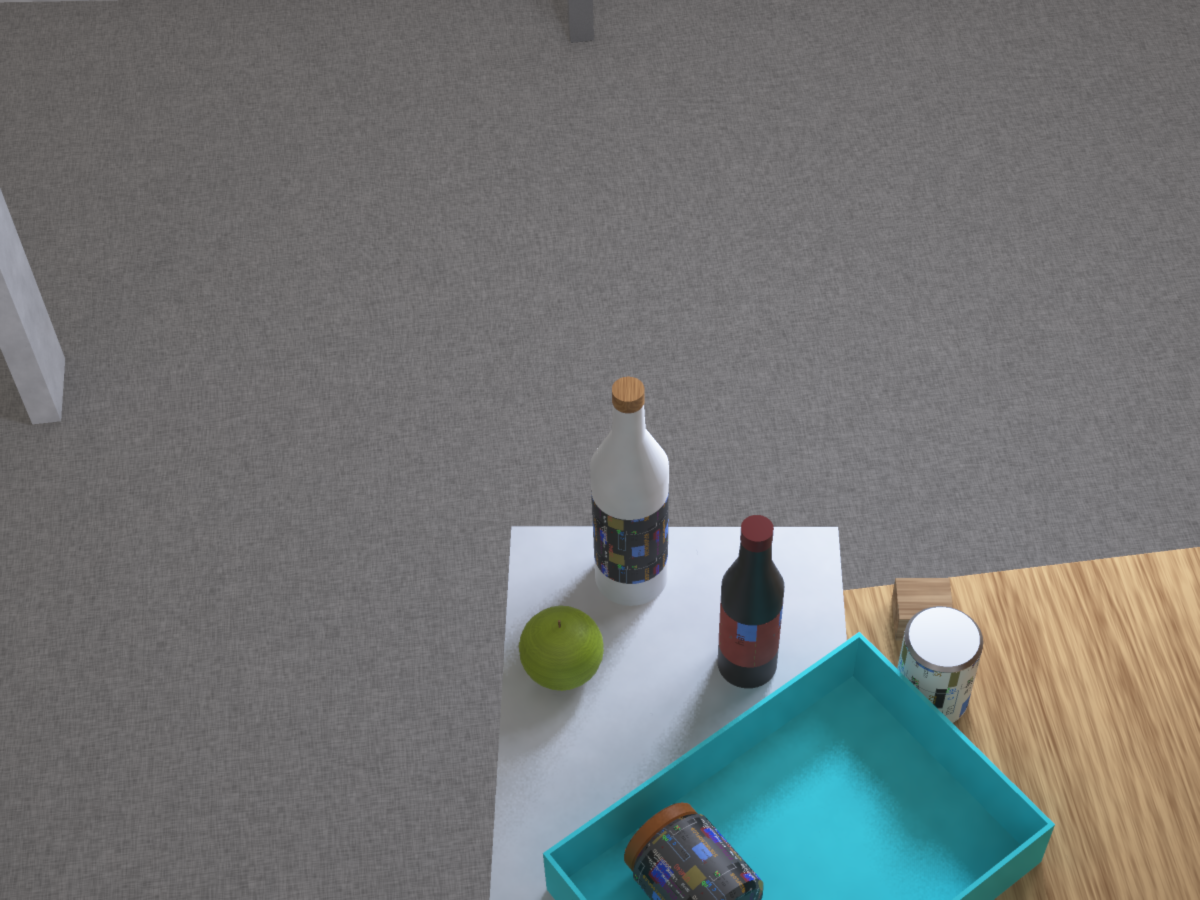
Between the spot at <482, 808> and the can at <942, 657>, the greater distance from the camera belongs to the spot at <482, 808>.
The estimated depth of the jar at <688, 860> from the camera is 5 ft.
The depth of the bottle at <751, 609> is 6 ft.
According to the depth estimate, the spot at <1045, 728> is 6 ft from the camera.
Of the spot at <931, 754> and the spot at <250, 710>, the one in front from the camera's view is the spot at <931, 754>.
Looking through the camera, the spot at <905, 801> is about 6 ft away.
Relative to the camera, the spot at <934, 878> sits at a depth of 6 ft.
